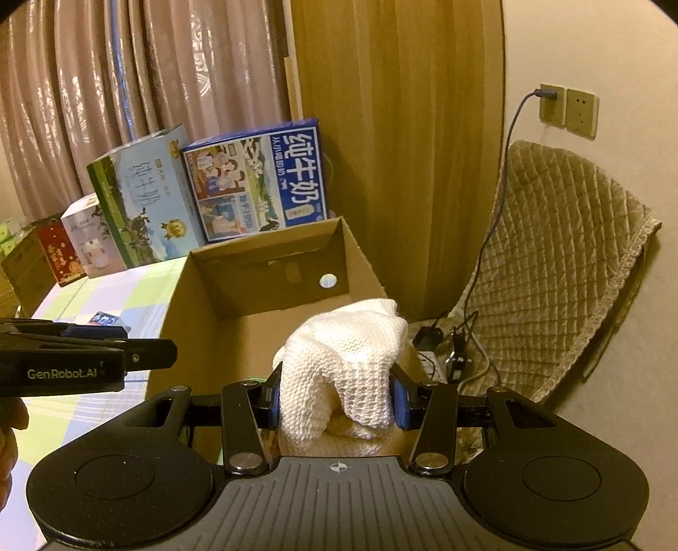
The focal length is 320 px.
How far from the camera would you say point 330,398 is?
0.11 metres

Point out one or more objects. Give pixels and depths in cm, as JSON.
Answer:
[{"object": "white cloth", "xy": [351, 356], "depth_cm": 11.3}]

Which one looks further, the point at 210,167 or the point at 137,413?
the point at 210,167

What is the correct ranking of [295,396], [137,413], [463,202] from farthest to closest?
[463,202] > [295,396] > [137,413]

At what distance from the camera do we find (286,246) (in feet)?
1.33

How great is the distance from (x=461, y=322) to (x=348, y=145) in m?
0.54

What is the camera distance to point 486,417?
0.08 metres

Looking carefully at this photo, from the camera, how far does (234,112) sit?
4.057 feet

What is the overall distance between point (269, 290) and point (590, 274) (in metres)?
0.52

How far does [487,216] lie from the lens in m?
0.82

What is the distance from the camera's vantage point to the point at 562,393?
0.59 metres

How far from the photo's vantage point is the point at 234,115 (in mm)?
1241

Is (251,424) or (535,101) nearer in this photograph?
(251,424)

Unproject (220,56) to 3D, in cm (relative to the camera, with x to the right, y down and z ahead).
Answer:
(-52.5, -105.1, 104.8)

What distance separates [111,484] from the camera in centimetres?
4.0

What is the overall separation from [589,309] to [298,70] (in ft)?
2.33

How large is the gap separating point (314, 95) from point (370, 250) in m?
0.42

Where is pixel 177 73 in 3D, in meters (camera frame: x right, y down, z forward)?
(-0.738, -1.006, 1.057)
